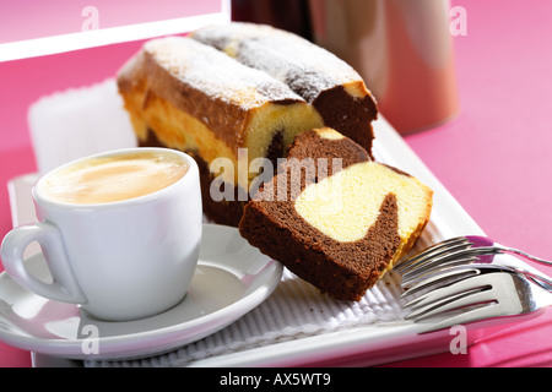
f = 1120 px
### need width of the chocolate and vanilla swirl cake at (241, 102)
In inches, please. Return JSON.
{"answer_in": 4.1}

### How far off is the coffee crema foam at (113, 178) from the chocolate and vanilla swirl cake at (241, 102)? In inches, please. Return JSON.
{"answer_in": 3.7}

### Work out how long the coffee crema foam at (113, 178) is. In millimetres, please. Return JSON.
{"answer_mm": 65}

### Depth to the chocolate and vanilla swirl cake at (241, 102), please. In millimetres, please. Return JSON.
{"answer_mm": 549}

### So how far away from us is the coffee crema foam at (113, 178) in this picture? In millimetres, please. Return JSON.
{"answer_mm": 483}

